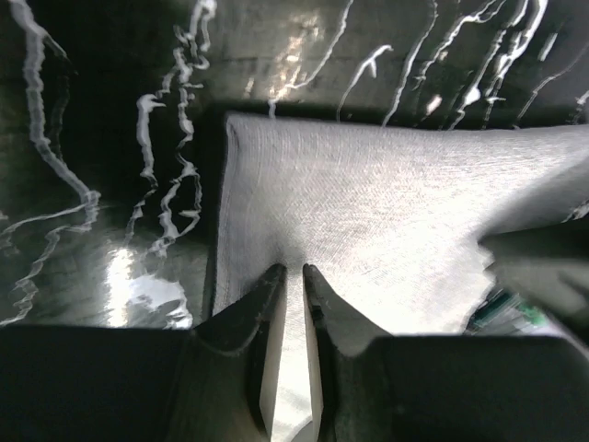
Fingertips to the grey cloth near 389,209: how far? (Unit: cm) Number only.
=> 5.2
